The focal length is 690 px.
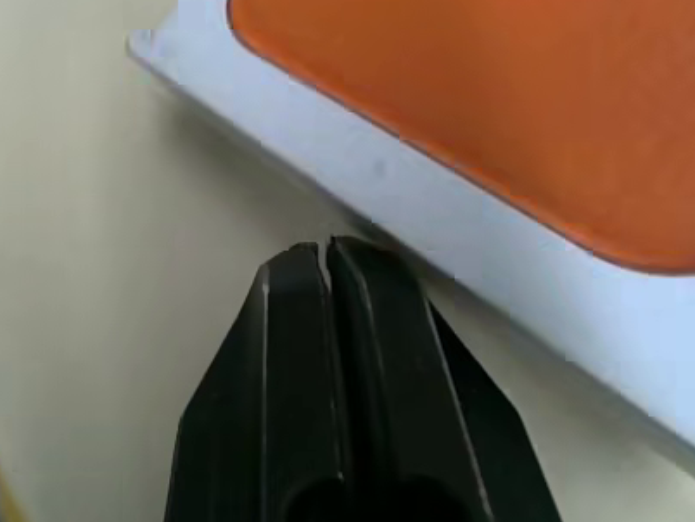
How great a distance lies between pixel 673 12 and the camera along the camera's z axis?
0.08 meters

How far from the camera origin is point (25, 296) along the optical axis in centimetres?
11.5

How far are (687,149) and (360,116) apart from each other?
3.7 cm

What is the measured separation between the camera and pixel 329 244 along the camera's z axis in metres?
0.08

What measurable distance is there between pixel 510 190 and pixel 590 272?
0.040 ft

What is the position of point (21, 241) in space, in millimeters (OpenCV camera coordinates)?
(-59, -4, 119)

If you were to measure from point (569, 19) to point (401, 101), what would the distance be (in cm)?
2.3

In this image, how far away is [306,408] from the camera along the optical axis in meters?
0.06

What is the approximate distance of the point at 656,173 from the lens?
0.257 ft

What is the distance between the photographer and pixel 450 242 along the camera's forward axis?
0.08 m

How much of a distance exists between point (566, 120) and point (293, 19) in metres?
0.04

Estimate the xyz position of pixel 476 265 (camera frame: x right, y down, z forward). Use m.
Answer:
(0.014, 0.000, 0.078)

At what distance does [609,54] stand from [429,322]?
1.60 inches

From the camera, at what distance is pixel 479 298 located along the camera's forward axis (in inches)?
3.07

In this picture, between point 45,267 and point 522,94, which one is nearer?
point 522,94

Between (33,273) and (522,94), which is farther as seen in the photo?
(33,273)

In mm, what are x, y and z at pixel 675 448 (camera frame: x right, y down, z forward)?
(33, 19, 74)

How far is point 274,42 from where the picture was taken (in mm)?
91

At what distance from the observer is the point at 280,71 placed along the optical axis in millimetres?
90

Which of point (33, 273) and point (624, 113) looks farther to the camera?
point (33, 273)
